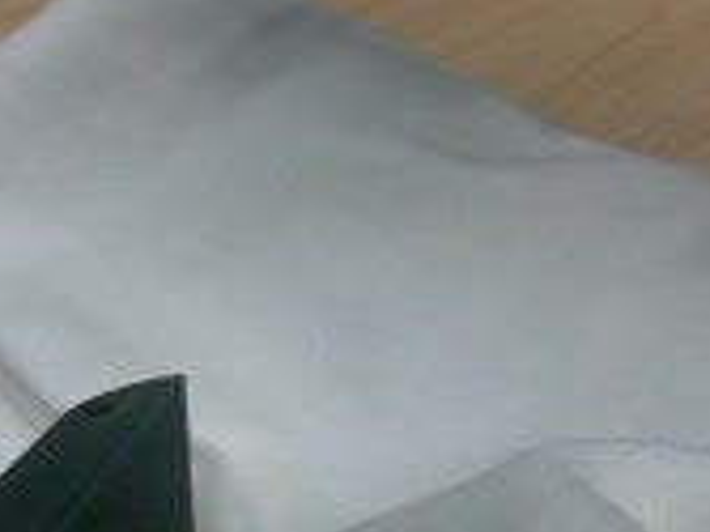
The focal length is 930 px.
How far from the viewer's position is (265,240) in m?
0.176

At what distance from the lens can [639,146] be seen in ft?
0.852

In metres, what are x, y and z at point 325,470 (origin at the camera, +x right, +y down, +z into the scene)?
(-0.004, 0.032, 0.141)

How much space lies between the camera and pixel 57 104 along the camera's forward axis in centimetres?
18.0

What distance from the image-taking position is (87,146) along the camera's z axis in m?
0.181

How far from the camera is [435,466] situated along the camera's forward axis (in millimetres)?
147

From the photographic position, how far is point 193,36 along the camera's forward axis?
7.52 inches

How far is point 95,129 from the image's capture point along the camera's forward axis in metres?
0.183

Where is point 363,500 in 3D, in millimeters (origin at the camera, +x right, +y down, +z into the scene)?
(1, 35, 137)

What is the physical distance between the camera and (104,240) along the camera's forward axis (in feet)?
0.559

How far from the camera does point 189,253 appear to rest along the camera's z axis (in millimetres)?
171

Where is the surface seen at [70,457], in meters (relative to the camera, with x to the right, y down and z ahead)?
(-0.023, 0.016, 0.077)
